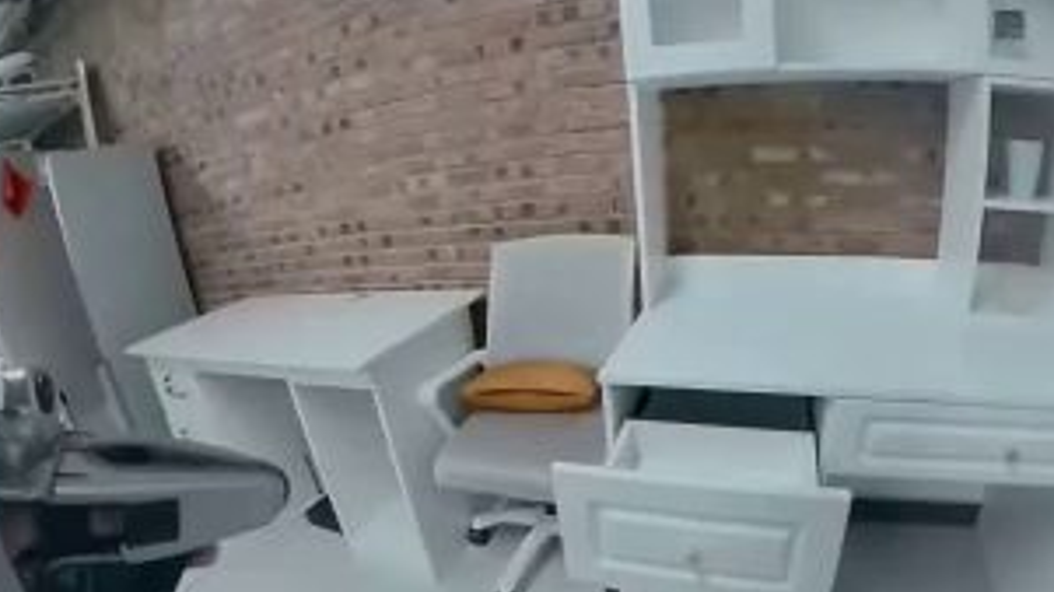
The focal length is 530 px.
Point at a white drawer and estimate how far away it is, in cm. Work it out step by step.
Pixel: (653, 523)
Endpoints: (558, 495), (843, 531)
Size in the image = sqrt((843 - 558)^2 + (531 - 495)^2) = 287 px
Real size: about 37.0 cm
Depth = focal length * real size / size in the image = 530 * 37.0 / 287 = 68.3 cm
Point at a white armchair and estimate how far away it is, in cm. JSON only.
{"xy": [558, 299], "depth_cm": 148.1}
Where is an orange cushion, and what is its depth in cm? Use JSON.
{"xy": [512, 383], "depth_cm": 141.6}
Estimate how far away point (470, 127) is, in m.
1.45
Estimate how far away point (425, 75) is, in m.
1.42
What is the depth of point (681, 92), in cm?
122.6
